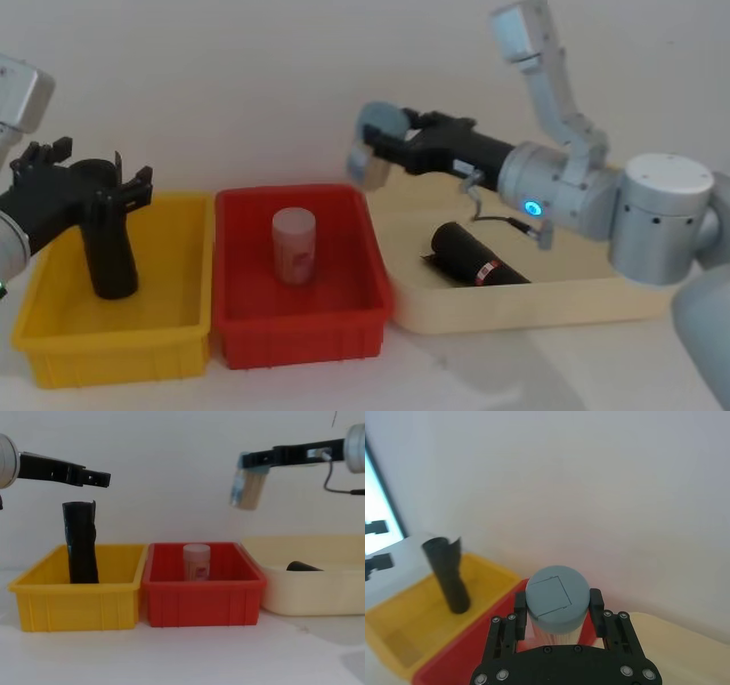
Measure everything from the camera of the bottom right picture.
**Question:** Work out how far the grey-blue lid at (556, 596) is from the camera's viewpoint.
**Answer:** 6 inches, roughly.

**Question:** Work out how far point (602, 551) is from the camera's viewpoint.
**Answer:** 16 inches, roughly.

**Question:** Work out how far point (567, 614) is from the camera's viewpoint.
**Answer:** 6 inches, roughly.

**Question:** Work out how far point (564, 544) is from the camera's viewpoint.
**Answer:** 19 inches, roughly.

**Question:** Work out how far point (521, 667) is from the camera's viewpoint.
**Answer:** 4 inches, roughly.

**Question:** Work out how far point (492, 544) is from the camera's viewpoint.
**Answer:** 24 inches, roughly.

